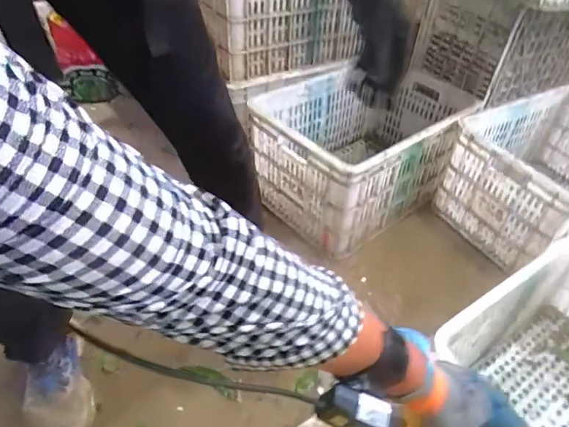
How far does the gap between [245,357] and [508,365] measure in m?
0.698

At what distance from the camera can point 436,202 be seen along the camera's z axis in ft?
3.716

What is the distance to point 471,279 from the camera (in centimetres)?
99.7

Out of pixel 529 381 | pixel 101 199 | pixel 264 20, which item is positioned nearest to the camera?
pixel 101 199

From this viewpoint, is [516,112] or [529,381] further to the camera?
[516,112]

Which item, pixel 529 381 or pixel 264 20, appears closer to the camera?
pixel 529 381

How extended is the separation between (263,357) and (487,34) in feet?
3.104

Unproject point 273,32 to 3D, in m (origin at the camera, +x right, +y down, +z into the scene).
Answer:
(-0.021, -0.395, 0.959)

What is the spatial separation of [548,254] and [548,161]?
739 millimetres

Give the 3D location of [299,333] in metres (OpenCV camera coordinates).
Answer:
(0.011, 0.084, 0.297)

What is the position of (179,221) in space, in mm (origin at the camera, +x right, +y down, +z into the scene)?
(-56, 5, 239)

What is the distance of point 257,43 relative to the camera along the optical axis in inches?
37.43

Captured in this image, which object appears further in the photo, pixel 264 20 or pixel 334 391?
pixel 264 20

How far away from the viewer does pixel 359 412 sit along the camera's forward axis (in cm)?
32.8

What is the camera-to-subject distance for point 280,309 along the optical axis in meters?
0.283

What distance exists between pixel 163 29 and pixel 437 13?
0.811 metres

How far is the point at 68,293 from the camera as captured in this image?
0.215 metres

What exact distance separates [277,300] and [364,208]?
2.263 feet

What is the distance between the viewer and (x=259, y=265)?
10.68 inches

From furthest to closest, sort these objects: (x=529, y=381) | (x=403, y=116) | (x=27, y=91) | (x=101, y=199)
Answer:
(x=403, y=116), (x=529, y=381), (x=101, y=199), (x=27, y=91)

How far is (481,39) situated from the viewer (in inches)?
37.87

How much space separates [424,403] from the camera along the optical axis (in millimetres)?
366

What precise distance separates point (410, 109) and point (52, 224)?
1.127m
